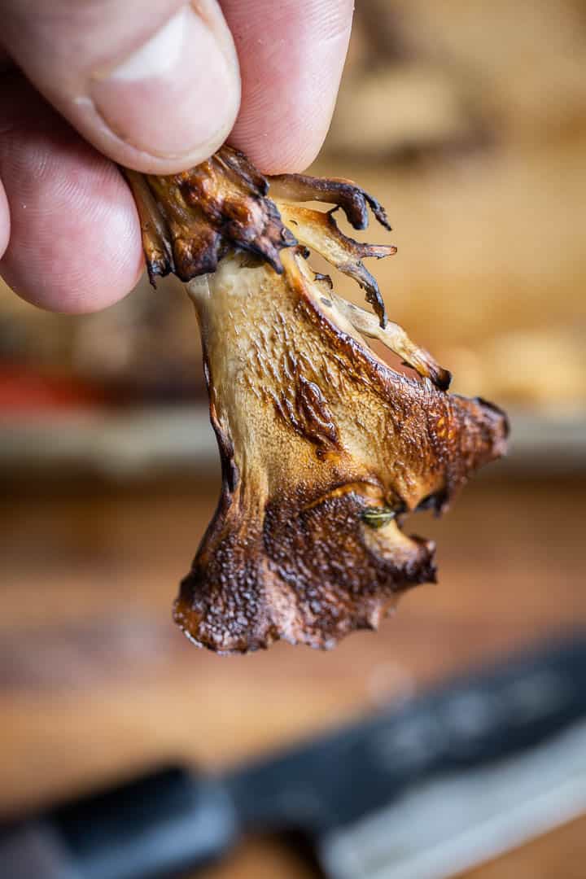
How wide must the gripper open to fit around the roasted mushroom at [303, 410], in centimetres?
approx. 3.2 cm
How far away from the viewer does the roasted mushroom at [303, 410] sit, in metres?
approx. 0.163 m
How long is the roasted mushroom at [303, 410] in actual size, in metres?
approx. 0.057 m
